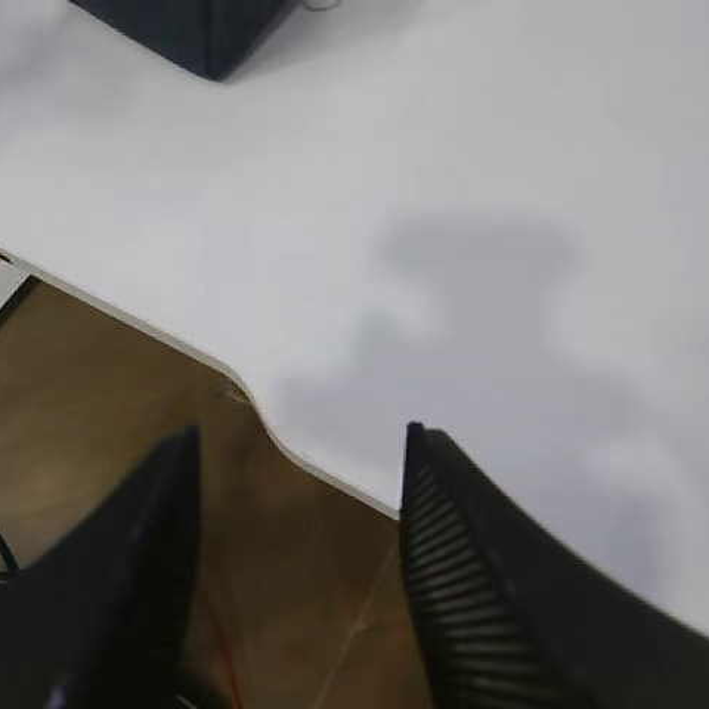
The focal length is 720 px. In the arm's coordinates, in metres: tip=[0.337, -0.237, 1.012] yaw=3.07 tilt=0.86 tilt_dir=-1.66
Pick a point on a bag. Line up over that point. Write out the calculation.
Bag: pixel (206, 36)
Spot straight below the gripper: (273, 645)
Offset right in the picture ~ -0.044 m
Offset up in the picture ~ 0.313 m
Picture right, in the arm's axes = (cos(yaw), sin(yaw)) = (cos(3.07), sin(3.07)) = (-0.997, 0.072)
Picture up, in the arm's axes = (-sin(yaw), cos(yaw)) = (-0.072, -0.997)
Move = offset right * picture right + offset up * picture up = -0.044 * (-0.997, 0.072) + 0.313 * (-0.072, -0.997) = (0.021, -0.315) m
New position = tip + move = (0.337, -0.237) + (0.021, -0.315) = (0.358, -0.552) m
Length of the move = sqrt(0.021**2 + (-0.315)**2) = 0.316 m
Lined up already (within 0.02 m)? 0.316 >= 0.02, so no
